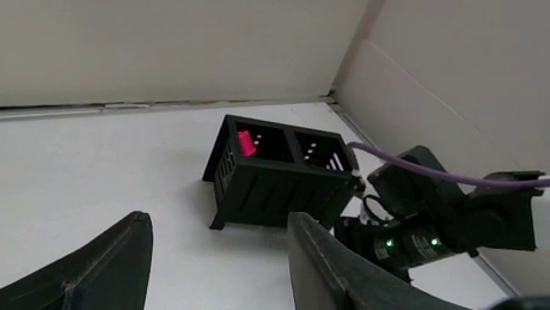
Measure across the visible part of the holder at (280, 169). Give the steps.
Actual size ≈ 14.6 cm
Edge pixels: (282, 125), (283, 227)
Size in pixels = √((283 - 282)² + (227 - 125)²) = 102 px
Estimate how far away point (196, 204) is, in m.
0.697
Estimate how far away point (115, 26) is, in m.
0.731
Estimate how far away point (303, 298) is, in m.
0.117
